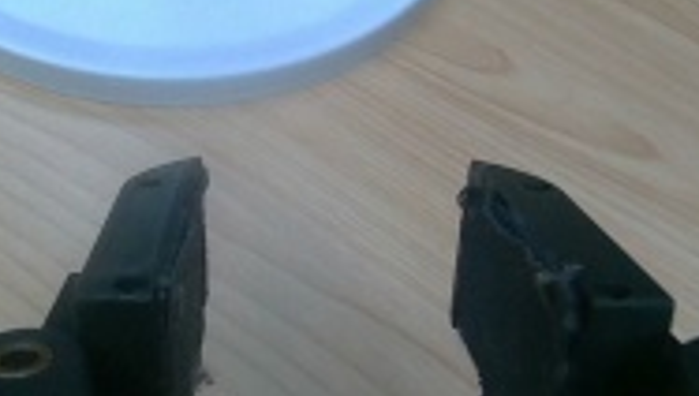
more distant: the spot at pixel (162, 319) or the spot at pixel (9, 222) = spot at pixel (9, 222)
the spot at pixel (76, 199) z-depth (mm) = 208
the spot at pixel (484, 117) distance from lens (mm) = 248
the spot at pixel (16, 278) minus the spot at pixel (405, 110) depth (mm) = -50
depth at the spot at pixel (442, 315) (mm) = 213
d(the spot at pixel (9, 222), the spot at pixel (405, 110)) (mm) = 117
